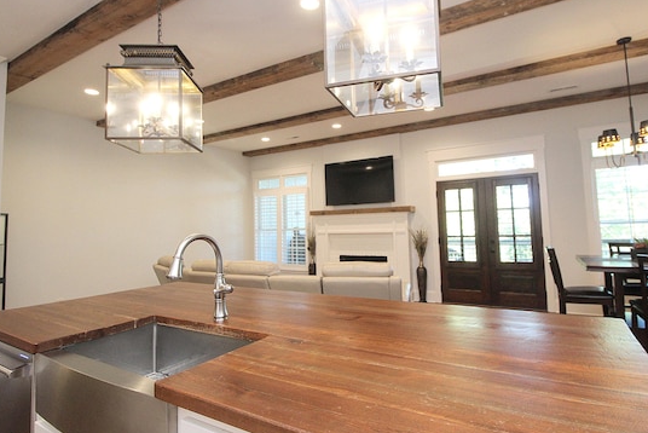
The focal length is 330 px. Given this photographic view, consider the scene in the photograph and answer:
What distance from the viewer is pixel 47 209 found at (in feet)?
15.0

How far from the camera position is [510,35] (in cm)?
294

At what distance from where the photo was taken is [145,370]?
1.55 metres

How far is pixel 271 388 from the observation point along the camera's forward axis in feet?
2.64

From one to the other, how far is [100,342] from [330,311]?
95 centimetres

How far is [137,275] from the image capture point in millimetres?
5489

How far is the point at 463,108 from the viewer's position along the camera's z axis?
489cm

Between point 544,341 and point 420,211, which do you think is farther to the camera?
point 420,211

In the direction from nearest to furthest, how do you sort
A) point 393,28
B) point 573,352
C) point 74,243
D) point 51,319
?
point 573,352
point 393,28
point 51,319
point 74,243

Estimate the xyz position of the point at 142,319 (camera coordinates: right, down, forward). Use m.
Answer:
(-0.79, 0.45, 1.51)

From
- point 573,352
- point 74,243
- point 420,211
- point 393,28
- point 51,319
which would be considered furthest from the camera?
point 420,211

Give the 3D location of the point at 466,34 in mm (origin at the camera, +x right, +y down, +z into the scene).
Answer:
(1293, -1651, 2897)

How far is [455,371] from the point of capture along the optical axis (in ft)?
2.78

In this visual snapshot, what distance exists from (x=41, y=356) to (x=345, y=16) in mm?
1633

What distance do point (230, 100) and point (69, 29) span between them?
78.5 inches

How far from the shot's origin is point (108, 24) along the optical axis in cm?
247

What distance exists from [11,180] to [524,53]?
19.9ft

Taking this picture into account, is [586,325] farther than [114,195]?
No

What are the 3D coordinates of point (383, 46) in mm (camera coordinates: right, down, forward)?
(223, -627, 1195)

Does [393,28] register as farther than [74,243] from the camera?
No

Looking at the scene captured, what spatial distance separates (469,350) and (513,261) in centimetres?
468

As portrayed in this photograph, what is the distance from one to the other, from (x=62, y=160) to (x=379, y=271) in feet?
15.0

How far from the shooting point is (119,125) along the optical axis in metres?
1.82
